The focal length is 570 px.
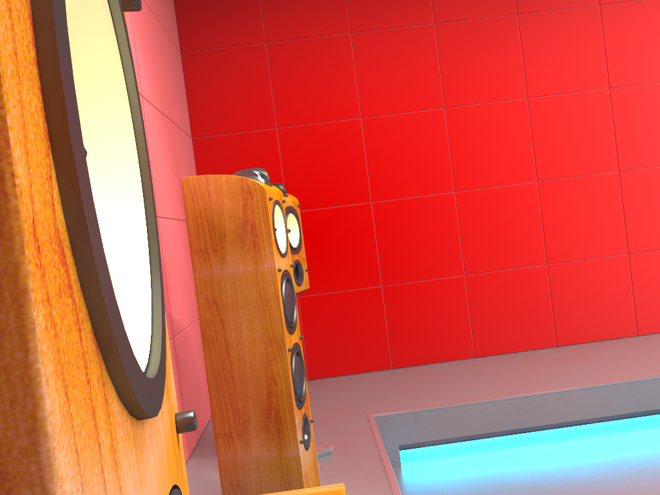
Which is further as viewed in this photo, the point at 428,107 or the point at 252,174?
the point at 428,107

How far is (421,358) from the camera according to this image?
3.41 meters

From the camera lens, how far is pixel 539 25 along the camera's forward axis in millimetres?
3397

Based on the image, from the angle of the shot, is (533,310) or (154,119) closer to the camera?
(154,119)

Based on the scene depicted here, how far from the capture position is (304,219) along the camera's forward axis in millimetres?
3366

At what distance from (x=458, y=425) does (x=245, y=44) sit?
2383 millimetres

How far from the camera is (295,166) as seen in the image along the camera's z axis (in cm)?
336

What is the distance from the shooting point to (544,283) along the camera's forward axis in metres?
3.43

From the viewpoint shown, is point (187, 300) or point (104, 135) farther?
point (187, 300)

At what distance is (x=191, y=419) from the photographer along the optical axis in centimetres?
26

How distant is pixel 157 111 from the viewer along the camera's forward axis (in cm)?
257

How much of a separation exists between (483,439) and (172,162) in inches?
79.7

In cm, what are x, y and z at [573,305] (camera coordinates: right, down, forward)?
(146, 35, 343)

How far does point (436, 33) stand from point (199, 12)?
139cm

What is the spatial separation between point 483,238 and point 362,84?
1.16m

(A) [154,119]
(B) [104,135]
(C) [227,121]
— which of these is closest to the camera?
(B) [104,135]

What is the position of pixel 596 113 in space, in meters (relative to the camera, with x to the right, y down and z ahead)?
(1.59, -0.80, 3.42)

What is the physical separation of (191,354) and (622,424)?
2.09 m

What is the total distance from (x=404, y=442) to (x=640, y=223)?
2.03 metres

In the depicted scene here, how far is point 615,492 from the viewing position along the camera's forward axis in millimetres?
2137

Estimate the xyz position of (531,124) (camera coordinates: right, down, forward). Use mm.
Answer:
(1200, -736, 3407)

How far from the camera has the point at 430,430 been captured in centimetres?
261

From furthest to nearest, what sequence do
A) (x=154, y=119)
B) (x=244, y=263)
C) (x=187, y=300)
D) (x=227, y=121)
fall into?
(x=227, y=121), (x=187, y=300), (x=154, y=119), (x=244, y=263)
